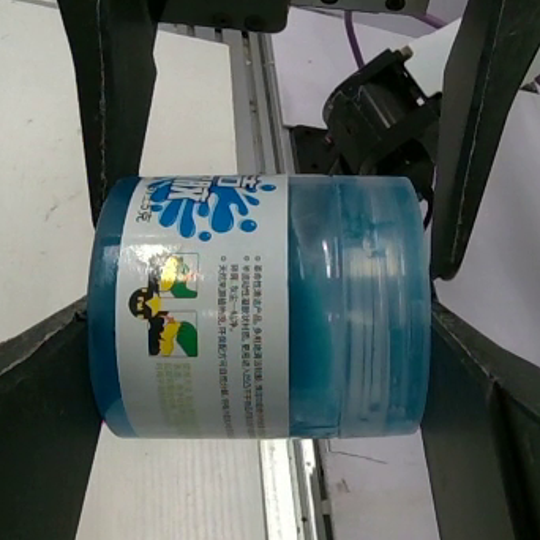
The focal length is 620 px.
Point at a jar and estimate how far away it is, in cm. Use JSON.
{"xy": [267, 308], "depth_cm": 12.4}
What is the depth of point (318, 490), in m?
0.391
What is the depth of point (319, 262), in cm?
12.5
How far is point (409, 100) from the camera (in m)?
0.407
